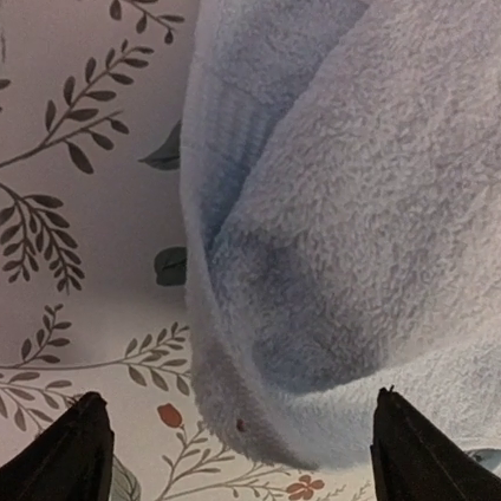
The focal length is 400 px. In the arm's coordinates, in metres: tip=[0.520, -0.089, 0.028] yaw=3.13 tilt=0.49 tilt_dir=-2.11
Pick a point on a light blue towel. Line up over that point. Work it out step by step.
Light blue towel: at (403, 161)
Going straight down, the gripper lands at: (235, 402)
Offset right in the image ~ 0.041 m
Offset up in the image ~ 0.064 m
Image right, in the arm's axes = (cos(yaw), sin(yaw)) = (cos(3.13), sin(3.13)) = (-1.000, 0.012)
Image up, in the arm's axes = (-sin(yaw), cos(yaw)) = (-0.012, -1.000)
Move = offset right * image right + offset up * image up = 0.041 * (-1.000, 0.012) + 0.064 * (-0.012, -1.000) = (-0.042, -0.064) m
New position = tip + move = (0.520, -0.089) + (-0.042, -0.064) = (0.478, -0.153) m
Distance to move = sqrt((-0.042)**2 + (-0.064)**2) = 0.077 m
Lined up to begin with (within 0.02 m)? 0.077 >= 0.02, so no
